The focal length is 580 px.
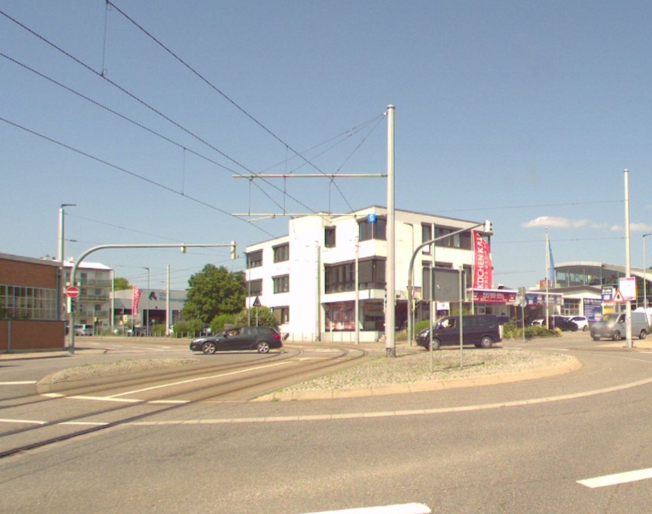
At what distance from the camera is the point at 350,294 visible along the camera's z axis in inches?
2003

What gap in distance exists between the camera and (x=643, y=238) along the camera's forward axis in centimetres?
4746

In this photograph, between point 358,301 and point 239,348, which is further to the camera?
point 358,301

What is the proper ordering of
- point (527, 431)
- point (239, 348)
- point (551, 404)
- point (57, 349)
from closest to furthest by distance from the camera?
point (527, 431), point (551, 404), point (239, 348), point (57, 349)

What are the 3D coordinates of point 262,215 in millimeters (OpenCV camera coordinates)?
(-2154, -1553, 24498)

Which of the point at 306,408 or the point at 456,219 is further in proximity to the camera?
the point at 456,219

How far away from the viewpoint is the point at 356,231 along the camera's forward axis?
173 feet

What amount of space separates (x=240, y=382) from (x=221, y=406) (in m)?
5.13

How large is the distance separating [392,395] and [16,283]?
3553 centimetres

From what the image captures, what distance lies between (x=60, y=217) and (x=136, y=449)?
4162 cm

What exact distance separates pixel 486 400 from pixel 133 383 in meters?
10.6

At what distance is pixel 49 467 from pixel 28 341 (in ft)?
114

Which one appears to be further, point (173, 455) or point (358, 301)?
point (358, 301)

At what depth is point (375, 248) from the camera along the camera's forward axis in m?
49.9

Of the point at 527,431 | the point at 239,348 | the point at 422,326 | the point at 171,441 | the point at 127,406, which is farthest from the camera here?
the point at 422,326

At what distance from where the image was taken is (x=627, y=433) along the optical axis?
6.58 meters

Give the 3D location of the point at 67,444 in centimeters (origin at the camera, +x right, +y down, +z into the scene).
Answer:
(-311, 239, 838)

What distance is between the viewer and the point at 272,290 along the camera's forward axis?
6970 centimetres

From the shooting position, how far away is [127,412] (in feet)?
36.7

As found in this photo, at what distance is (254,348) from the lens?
3295cm

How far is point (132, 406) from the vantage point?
484 inches

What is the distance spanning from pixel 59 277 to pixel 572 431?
1716 inches

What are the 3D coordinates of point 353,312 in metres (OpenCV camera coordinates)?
(2.80, 4.89, 52.47)
